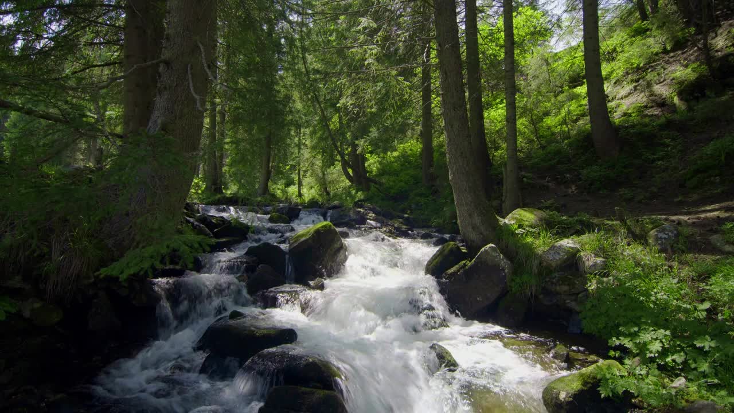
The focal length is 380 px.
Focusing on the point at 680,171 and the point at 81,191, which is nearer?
the point at 81,191

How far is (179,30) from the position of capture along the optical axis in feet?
17.7

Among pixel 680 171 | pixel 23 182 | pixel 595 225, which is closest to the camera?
pixel 23 182

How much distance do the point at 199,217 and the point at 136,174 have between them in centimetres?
674

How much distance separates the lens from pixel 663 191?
918 centimetres

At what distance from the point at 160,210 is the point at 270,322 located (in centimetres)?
309

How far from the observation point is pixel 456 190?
8523 millimetres

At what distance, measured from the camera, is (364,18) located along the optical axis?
883 centimetres

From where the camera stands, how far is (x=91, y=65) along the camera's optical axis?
7027 millimetres

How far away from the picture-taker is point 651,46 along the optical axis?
42.1ft

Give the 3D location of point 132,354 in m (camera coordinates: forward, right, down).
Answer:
(5.64, -3.51, 2.21)

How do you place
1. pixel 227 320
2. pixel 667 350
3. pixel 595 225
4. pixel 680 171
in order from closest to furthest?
pixel 667 350, pixel 227 320, pixel 595 225, pixel 680 171

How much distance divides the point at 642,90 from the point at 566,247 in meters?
9.50

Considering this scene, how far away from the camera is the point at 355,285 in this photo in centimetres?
868

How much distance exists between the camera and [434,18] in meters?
8.33

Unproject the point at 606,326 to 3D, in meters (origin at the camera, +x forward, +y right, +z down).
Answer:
(5.69, 3.61, 1.80)

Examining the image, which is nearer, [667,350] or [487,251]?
[667,350]

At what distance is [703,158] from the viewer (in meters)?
9.05

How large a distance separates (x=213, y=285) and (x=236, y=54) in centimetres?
481

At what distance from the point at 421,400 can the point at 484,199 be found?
15.6 feet

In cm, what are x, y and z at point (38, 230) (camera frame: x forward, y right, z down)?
(459, -399, 30)

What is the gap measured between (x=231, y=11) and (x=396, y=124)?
731cm

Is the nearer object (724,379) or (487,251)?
(724,379)
